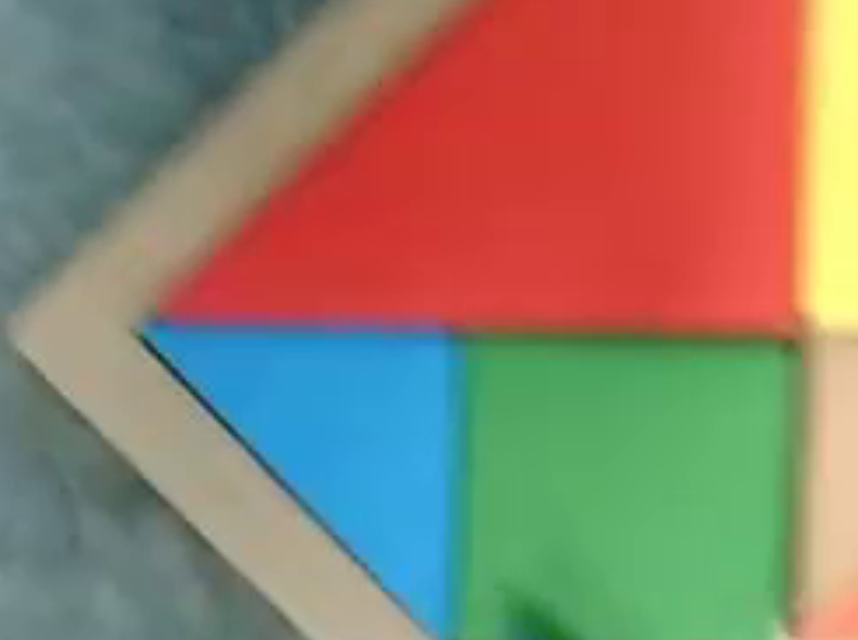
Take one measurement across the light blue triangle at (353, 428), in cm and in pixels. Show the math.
Real size ≈ 2.4 cm
Opposite edges: (292, 488), (449, 338)
Size in the image = √((449 - 292)² + (488 - 338)²) = 217 px
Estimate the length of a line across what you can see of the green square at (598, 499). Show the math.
Real size ≈ 3.5 cm
Opposite edges: (466, 497), (788, 502)
Size in the image = √((788 - 466)² + (502 - 497)²) = 322 px
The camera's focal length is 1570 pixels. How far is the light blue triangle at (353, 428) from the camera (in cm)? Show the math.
Distance from the camera = focal length · real size / size in the image = 1570 · 2.4 / 217 = 17.4 cm
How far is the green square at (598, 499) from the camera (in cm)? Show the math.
Distance from the camera = focal length · real size / size in the image = 1570 · 3.5 / 322 = 17.1 cm
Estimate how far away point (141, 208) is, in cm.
17.1
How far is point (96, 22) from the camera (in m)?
0.175
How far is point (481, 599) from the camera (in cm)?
17.3
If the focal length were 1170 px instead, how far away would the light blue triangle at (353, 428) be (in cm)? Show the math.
Distance from the camera = focal length · real size / size in the image = 1170 · 2.4 / 217 = 12.9 cm
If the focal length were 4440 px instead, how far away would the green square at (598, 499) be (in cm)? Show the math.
Distance from the camera = focal length · real size / size in the image = 4440 · 3.5 / 322 = 48.3 cm
